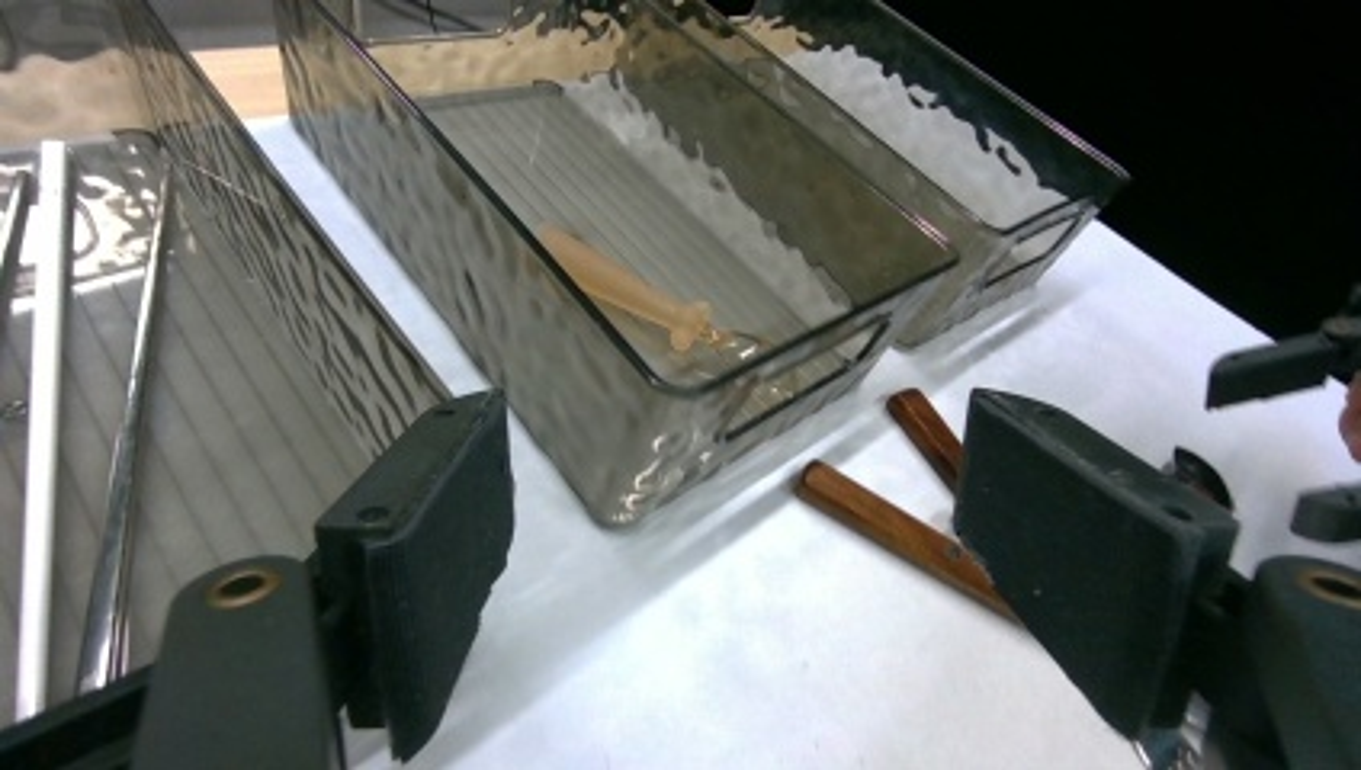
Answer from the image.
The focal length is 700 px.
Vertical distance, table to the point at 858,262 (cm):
4.7
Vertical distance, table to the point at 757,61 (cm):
7.1
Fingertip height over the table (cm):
12.3
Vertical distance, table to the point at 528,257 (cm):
7.1
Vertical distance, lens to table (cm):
20.6
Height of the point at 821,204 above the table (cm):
5.6
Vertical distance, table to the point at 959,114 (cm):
5.0
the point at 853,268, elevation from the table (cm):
4.3
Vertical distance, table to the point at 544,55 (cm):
2.0
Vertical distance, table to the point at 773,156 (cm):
5.8
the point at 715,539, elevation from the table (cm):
0.0
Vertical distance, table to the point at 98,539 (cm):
0.0
